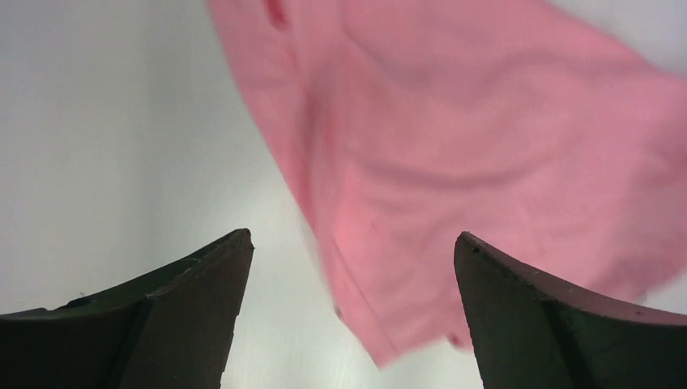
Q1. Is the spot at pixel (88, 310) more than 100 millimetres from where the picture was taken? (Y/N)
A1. N

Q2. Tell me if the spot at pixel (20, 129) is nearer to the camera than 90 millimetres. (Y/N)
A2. N

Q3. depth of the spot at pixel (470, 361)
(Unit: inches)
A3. I'd estimate 15 inches.

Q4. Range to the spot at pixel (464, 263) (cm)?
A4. It's about 13 centimetres away.

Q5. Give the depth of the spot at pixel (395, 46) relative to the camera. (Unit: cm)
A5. 25 centimetres from the camera.

